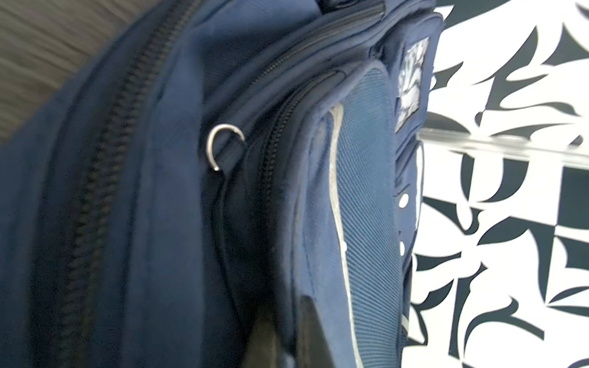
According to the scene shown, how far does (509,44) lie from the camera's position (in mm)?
416

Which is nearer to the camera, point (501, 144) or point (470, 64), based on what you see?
point (470, 64)

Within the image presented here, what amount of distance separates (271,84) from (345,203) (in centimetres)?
5.9

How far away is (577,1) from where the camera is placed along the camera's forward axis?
0.325 m

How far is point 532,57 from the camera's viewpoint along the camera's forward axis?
0.434m

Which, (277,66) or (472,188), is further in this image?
(472,188)

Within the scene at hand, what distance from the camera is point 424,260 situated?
79.3 cm

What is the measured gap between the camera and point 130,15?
0.092m

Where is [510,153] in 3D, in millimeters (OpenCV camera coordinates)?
(528, -74, 744)

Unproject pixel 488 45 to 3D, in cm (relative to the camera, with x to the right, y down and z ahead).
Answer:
(28.7, -19.4, 42.9)

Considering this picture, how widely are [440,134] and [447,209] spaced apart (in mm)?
183

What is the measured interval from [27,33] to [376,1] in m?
0.149

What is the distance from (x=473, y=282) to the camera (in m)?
0.742

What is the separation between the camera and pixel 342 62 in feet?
0.421

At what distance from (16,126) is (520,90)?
0.666 m

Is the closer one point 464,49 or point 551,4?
point 551,4

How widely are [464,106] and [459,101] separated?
26 mm

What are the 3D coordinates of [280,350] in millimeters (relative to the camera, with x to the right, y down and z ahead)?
(-4, 37, 76)

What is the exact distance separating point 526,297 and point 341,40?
0.800 meters

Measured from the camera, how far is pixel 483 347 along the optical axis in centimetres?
71.8

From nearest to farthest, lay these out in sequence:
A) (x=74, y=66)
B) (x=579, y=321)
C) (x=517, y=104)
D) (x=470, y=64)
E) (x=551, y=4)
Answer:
(x=74, y=66) < (x=551, y=4) < (x=470, y=64) < (x=517, y=104) < (x=579, y=321)

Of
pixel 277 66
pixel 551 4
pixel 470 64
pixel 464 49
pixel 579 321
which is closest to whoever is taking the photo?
pixel 277 66

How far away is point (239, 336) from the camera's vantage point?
95 millimetres
